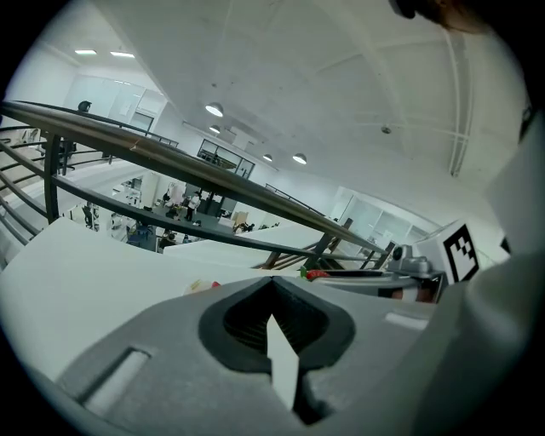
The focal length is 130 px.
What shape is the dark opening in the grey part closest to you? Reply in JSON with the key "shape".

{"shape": "diamond"}

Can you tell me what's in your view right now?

I see a grey gripper part with a black-rimmed opening over a white surface, with a dark railing beyond it overlooking a bright, white-walled workspace with ceiling lamps.

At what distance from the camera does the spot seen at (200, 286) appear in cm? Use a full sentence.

The distance from the camera to the spot seen at (200, 286) comes out to 25 centimetres.

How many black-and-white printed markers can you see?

I can see one black-and-white printed marker.

